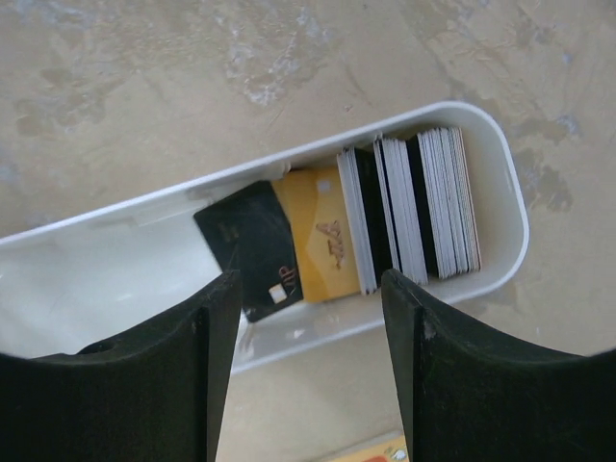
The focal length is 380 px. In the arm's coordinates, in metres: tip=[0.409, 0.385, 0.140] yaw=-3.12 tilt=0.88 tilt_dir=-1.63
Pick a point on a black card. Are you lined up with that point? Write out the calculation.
Black card: pixel (252, 245)
Where the gripper would land if lowered straight down: (297, 256)
Offset right in the image ≈ -0.031 m
Offset up in the image ≈ 0.007 m
Image right, in the arm's axes = (cos(yaw), sin(yaw)) = (cos(-3.12), sin(-3.12)) = (-1.000, -0.022)
Image up, in the arm's axes = (-sin(yaw), cos(yaw)) = (0.022, -1.000)
Move = offset right × image right + offset up × image up = -0.031 × (-1.000, -0.022) + 0.007 × (0.022, -1.000) = (0.031, -0.006) m
New position = tip + move = (0.409, 0.385) + (0.031, -0.006) = (0.440, 0.379) m
Length of the move = √(0.031² + (-0.006)²) = 0.032 m
Lined up (within 0.02 m)? 0.032 ≥ 0.02, so no
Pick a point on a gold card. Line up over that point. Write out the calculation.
Gold card: pixel (322, 241)
Where the gripper would land if lowered straight down: (297, 256)
Offset right in the image ≈ 0.016 m
Offset up in the image ≈ 0.010 m
Image right, in the arm's axes = (cos(yaw), sin(yaw)) = (cos(-3.12), sin(-3.12)) = (-1.000, -0.022)
Image up, in the arm's axes = (-sin(yaw), cos(yaw)) = (0.022, -1.000)
Move = offset right × image right + offset up × image up = 0.016 × (-1.000, -0.022) + 0.010 × (0.022, -1.000) = (-0.016, -0.010) m
New position = tip + move = (0.409, 0.385) + (-0.016, -0.010) = (0.393, 0.375) m
Length of the move = √((-0.016)² + (-0.010)²) = 0.019 m
Lined up before moving (within 0.02 m)? 0.019 < 0.02, so yes
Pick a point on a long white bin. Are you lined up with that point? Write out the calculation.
Long white bin: pixel (500, 173)
Where the gripper would land if lowered straight down: (297, 256)
Offset right in the image ≈ 0.112 m
Offset up in the image ≈ 0.049 m
Image right, in the arm's axes = (cos(yaw), sin(yaw)) = (cos(-3.12), sin(-3.12)) = (-1.000, -0.022)
Image up, in the arm's axes = (-sin(yaw), cos(yaw)) = (0.022, -1.000)
Move = offset right × image right + offset up × image up = 0.112 × (-1.000, -0.022) + 0.049 × (0.022, -1.000) = (-0.111, -0.051) m
New position = tip + move = (0.409, 0.385) + (-0.111, -0.051) = (0.298, 0.334) m
Length of the move = √((-0.111)² + (-0.051)²) = 0.122 m
Lined up (within 0.02 m)? 0.122 ≥ 0.02, so no
